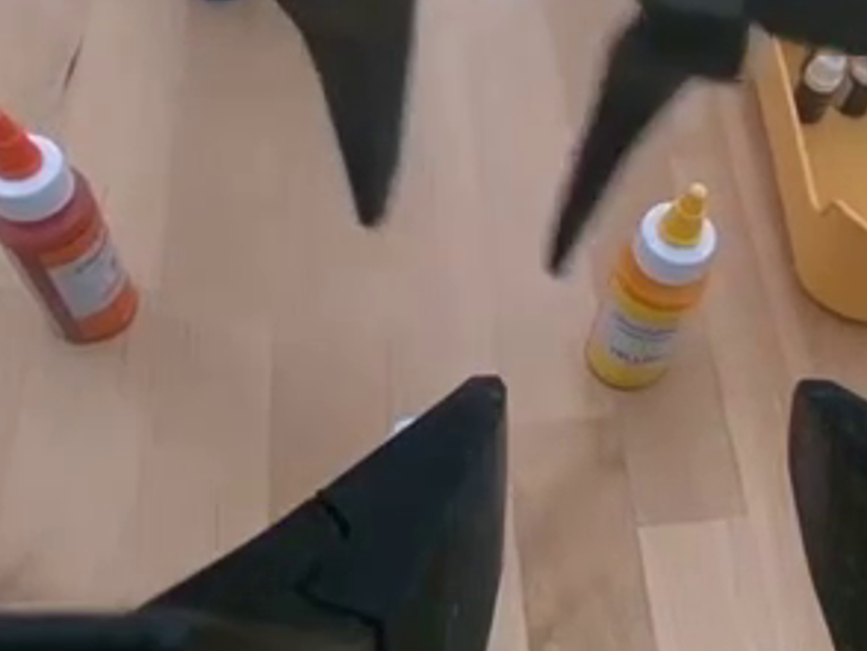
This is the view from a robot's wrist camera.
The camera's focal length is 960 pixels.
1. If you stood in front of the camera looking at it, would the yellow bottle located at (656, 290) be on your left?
yes
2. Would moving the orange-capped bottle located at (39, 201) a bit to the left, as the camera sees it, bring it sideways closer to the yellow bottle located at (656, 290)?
no
